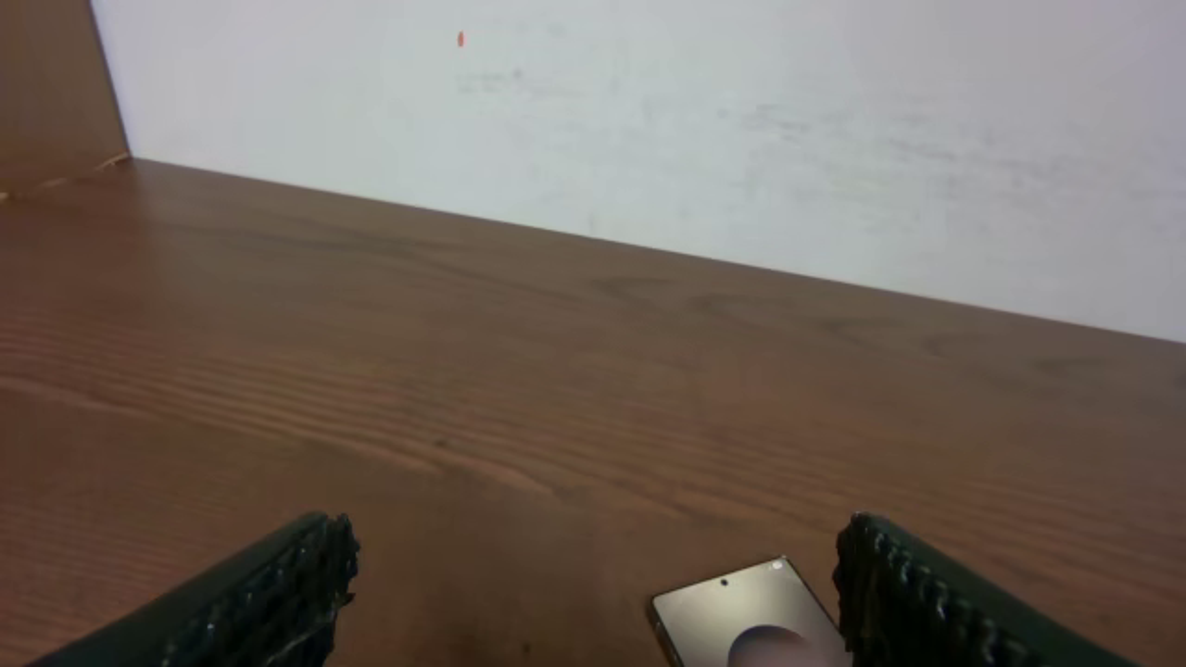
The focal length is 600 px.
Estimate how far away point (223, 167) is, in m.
0.612
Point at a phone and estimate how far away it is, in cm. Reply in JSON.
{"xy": [744, 619], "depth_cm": 26.1}
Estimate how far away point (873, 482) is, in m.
0.362
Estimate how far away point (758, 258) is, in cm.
60.9
